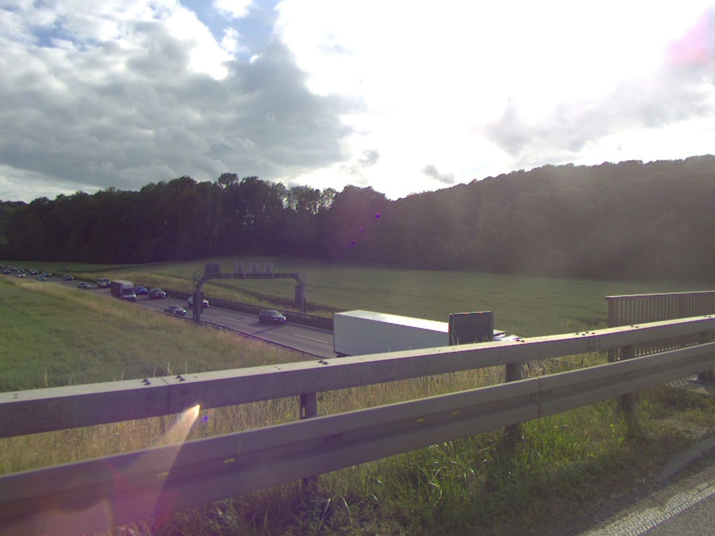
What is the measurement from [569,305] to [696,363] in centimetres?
6205

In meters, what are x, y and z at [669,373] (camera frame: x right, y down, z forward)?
(3.81, 1.24, 6.32)

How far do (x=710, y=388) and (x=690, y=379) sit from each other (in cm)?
22

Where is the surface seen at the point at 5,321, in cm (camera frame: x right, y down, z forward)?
(-3024, 445, 4050)

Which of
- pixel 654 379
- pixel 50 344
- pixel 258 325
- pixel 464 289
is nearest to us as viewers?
pixel 654 379

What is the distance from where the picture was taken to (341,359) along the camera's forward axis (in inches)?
1146

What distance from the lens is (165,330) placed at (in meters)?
38.9

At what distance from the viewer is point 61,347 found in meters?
30.7

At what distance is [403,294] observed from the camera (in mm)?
72922

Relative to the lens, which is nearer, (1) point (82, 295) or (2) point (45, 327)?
(2) point (45, 327)

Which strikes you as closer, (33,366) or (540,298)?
(33,366)

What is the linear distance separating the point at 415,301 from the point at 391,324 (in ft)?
104

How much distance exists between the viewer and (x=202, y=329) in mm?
38983

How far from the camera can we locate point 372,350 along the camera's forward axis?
35042mm

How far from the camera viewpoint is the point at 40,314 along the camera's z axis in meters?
45.9

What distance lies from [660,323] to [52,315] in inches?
2015

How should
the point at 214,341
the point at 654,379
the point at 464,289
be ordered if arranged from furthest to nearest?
1. the point at 464,289
2. the point at 214,341
3. the point at 654,379

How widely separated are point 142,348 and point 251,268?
82.4 feet

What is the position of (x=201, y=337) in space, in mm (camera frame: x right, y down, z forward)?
(-12454, 5291, 38498)

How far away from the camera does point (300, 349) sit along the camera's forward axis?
3319cm

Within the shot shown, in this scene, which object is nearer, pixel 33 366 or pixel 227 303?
pixel 33 366

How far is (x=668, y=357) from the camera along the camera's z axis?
533cm

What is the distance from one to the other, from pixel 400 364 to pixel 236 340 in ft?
44.7
